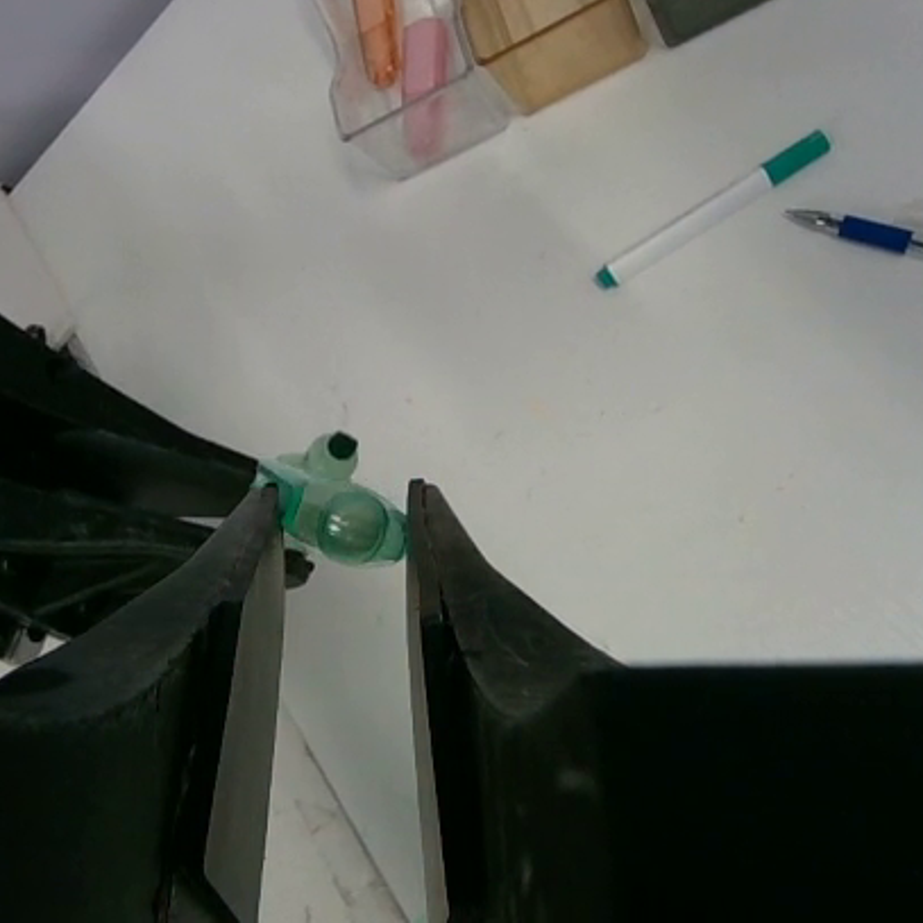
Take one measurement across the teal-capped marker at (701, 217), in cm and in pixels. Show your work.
True span ≈ 12.3 cm
Edges: (599, 283), (827, 138)
Apparent span = √((827 - 599)² + (283 - 138)²) = 270 px
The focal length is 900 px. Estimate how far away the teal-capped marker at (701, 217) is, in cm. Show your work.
Distance from the camera = focal length × true span / apparent span = 900 × 12.3 / 270 = 41.0 cm
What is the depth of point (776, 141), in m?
0.43
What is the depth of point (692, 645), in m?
0.40
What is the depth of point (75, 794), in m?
0.05
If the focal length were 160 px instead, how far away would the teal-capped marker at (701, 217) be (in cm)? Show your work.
Distance from the camera = focal length × true span / apparent span = 160 × 12.3 / 270 = 7.3 cm
